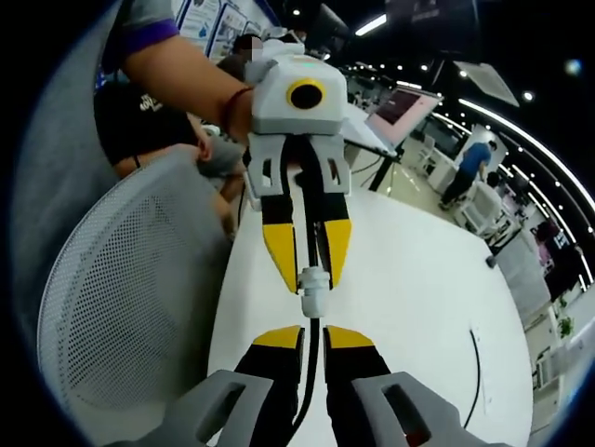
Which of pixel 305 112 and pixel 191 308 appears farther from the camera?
pixel 191 308

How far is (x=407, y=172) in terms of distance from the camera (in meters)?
3.719

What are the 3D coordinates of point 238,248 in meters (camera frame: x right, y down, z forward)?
(-0.111, 0.026, 0.312)

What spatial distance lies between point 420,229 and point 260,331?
0.556 m

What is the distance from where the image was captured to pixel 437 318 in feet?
1.084

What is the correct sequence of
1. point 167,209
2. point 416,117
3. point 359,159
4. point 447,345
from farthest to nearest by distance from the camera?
1. point 359,159
2. point 416,117
3. point 447,345
4. point 167,209

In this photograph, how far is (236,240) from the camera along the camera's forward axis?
1.051 feet

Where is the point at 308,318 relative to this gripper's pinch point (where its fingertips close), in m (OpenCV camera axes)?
(0.000, 0.064, 0.141)

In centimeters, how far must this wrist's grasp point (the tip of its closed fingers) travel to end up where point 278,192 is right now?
9.6

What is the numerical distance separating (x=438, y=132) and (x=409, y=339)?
6313 millimetres

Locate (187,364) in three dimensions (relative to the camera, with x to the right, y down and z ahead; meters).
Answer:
(-0.151, 0.168, 0.175)

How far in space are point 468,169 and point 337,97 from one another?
367.8 cm

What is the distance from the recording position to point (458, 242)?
0.621 meters

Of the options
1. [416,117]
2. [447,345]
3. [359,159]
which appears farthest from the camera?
[359,159]

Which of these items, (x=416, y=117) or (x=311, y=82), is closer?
(x=311, y=82)

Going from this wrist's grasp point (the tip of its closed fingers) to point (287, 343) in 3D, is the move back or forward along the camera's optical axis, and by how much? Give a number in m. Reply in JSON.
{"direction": "back", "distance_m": 0.043}

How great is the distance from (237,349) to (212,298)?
0.304 feet

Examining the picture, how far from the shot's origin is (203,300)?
245 mm

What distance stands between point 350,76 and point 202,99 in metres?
6.038

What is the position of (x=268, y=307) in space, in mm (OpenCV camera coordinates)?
(-53, 106, 260)

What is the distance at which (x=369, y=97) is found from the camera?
4.317 metres

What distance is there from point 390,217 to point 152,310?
22.87 inches

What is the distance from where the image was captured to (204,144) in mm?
772

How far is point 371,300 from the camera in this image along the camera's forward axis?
32.2 centimetres

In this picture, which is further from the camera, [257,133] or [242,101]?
[242,101]

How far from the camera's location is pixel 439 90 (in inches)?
133.48

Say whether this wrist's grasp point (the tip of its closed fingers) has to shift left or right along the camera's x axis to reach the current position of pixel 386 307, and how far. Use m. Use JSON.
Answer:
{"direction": "right", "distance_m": 0.142}
